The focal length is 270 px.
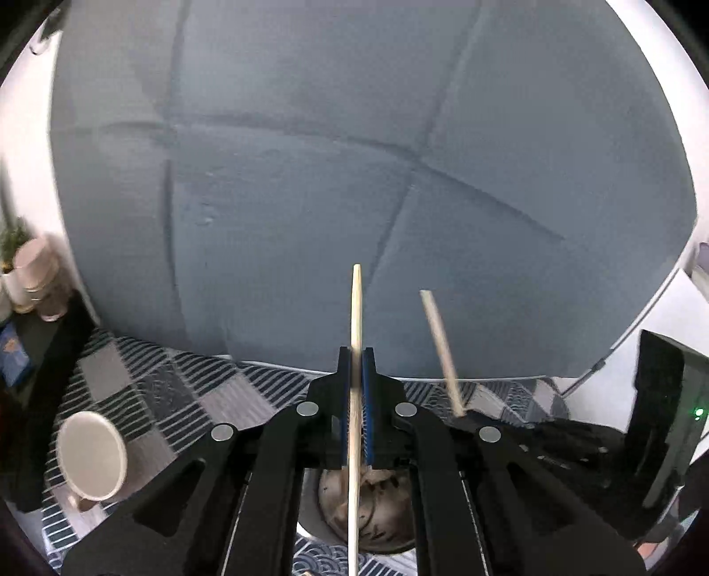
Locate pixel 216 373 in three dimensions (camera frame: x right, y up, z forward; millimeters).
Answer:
(-191, -117, 331)

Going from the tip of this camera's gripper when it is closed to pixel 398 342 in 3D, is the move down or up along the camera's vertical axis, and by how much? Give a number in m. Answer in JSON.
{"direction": "down", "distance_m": 0.035}

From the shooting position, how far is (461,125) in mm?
169

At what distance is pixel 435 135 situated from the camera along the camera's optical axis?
0.574 feet

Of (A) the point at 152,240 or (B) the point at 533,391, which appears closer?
(A) the point at 152,240

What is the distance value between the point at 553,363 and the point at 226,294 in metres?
0.647

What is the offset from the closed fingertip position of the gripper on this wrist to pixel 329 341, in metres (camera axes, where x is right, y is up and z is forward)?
(-0.030, -0.031, 0.204)

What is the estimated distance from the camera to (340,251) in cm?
24.2

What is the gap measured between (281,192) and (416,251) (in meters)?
0.131

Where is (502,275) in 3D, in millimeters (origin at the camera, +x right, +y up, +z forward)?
(168, 15, 277)

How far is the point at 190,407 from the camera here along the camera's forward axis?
282 millimetres

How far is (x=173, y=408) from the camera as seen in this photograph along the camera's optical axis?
0.270 metres

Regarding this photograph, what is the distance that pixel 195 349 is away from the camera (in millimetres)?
333

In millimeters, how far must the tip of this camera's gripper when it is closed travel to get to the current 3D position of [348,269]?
137

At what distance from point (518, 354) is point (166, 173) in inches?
21.78

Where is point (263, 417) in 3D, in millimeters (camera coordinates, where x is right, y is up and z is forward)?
(-117, -166, 312)

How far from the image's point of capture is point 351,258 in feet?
0.812

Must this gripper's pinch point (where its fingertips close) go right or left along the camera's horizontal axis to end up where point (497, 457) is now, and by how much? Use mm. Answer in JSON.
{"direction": "right", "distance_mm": 38}

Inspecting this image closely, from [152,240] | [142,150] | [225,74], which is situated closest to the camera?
[225,74]

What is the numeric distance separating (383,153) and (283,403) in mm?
320

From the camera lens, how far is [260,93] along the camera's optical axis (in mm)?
145

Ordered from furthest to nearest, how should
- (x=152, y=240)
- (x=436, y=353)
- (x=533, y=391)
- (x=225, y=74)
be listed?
(x=533, y=391), (x=436, y=353), (x=152, y=240), (x=225, y=74)

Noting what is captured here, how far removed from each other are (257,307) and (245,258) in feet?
0.218

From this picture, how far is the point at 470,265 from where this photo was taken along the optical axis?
0.263m

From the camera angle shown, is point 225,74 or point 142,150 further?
point 142,150

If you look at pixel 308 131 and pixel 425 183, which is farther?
pixel 425 183

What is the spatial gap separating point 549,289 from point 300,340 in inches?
13.33
